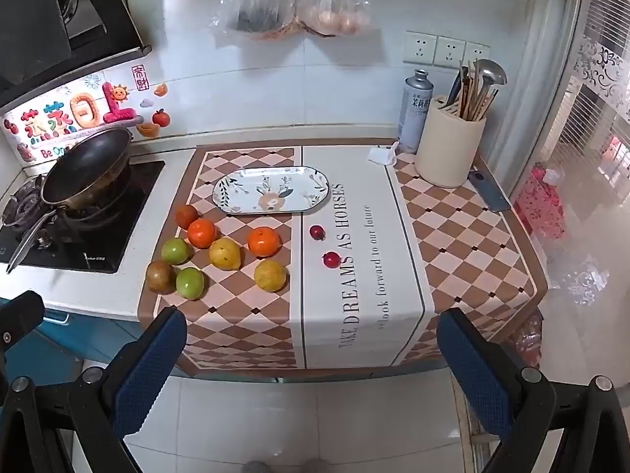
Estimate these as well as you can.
<question>Keeping the lemon at (268, 274) visible while masking the black wok at (87, 170), from which side of the image should a card slide in: left or right?
(A) left
(B) right</question>
<answer>(A)</answer>
<question>If I nudge the lemon at (268, 274) away from the black wok at (87, 170), which way does it travel in the photo, left or right?
(A) right
(B) left</question>
<answer>(A)</answer>
<question>When packing a bag, which of the plate at (254, 190) or the lemon at (268, 274) is the bulkier item to fit in?
(A) the plate
(B) the lemon</question>
<answer>(A)</answer>
<question>After setting the jaws for the plate at (254, 190) and then reaching for the lemon at (268, 274), is the jaw gap too narrow or too wide?
(A) too wide
(B) too narrow</question>
<answer>(A)</answer>
